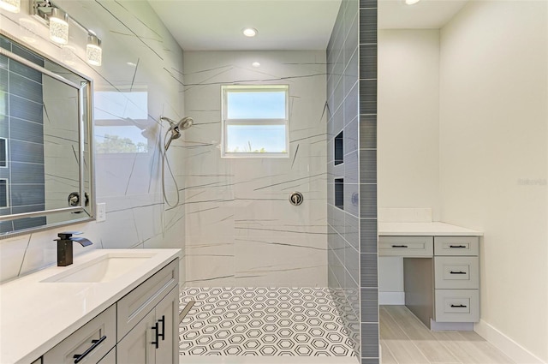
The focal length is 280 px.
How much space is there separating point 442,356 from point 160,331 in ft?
6.62

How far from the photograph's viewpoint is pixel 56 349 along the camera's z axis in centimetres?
72

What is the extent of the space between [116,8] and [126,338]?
2.08 meters

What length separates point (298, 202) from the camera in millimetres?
3248

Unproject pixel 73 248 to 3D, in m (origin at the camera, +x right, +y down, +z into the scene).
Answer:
(-1.06, 0.35, 1.45)

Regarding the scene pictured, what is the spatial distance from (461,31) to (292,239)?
2671mm

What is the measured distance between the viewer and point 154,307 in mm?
1324

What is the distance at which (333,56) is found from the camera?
2.79 metres

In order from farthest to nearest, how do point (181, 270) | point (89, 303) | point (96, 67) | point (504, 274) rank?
point (181, 270) > point (504, 274) > point (96, 67) > point (89, 303)

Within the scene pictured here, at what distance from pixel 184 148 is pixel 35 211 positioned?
6.74 ft

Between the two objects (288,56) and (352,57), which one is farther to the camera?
(288,56)

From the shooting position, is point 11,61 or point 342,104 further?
point 342,104

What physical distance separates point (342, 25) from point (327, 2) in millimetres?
293

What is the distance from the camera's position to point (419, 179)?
2889 millimetres

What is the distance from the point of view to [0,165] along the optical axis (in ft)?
3.60

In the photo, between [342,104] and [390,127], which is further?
[390,127]

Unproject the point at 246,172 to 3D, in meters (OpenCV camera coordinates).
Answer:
(-0.33, -0.11, 3.28)

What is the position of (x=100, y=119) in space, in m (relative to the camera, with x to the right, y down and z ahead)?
(-1.09, -0.39, 1.74)

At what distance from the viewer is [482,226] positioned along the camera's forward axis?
2.32m

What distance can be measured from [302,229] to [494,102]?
214cm

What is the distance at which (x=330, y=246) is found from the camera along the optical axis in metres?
3.12

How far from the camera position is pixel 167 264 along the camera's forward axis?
1494 millimetres

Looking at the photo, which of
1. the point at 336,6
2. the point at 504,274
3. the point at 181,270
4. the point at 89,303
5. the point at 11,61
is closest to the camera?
the point at 89,303
